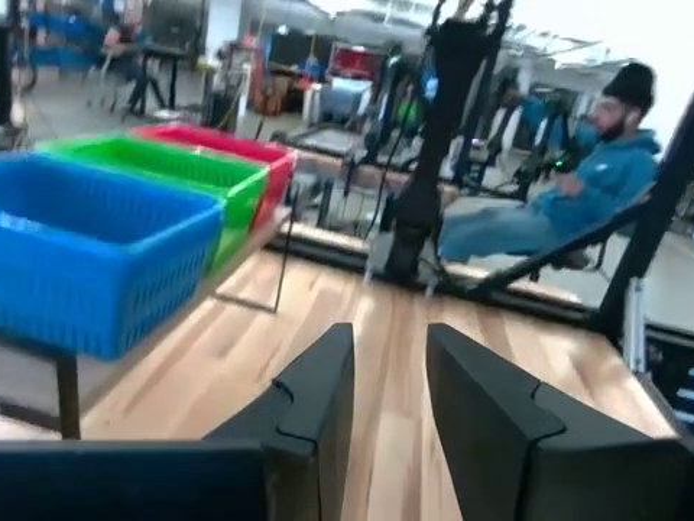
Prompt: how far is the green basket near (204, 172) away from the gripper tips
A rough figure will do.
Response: 37cm from the fingertips.

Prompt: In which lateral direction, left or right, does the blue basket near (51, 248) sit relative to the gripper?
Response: Left!

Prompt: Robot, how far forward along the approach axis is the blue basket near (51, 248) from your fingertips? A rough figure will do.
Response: Roughly 11cm ahead of the tips.

